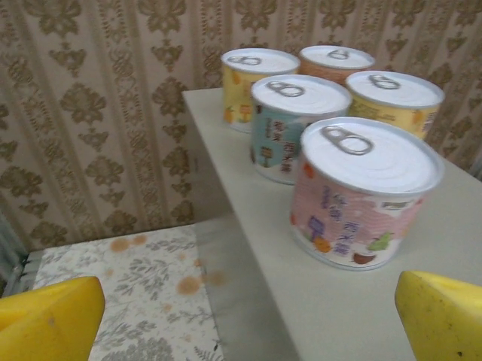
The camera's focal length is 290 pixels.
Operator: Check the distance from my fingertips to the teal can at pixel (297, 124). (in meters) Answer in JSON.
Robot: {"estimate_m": 0.135}
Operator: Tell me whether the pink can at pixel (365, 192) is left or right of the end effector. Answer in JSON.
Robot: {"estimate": "right"}
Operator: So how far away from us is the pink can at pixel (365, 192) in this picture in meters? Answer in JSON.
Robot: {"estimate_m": 0.138}
